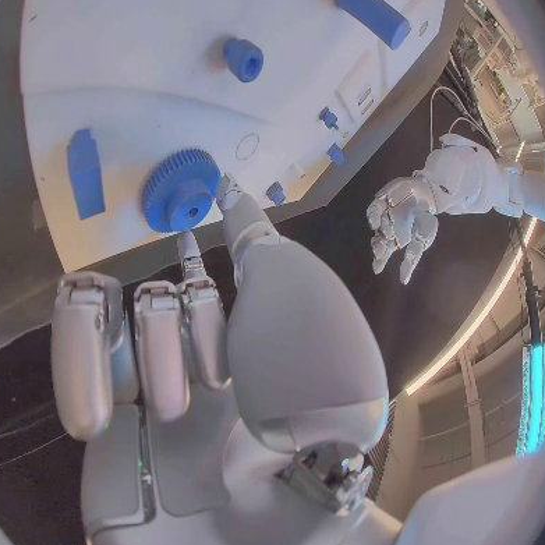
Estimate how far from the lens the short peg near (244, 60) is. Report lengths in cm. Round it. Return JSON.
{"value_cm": 5}
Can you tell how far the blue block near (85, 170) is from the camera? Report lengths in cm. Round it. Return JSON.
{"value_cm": 4}
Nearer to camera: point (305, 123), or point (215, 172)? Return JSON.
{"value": "point (215, 172)"}
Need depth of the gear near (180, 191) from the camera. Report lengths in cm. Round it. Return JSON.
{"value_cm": 10}
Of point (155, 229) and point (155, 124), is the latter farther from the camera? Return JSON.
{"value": false}
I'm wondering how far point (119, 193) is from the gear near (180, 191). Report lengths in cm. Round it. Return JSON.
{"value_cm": 4}
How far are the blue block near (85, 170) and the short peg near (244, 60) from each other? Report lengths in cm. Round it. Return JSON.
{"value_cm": 7}
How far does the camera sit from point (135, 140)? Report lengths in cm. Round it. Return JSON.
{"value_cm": 7}
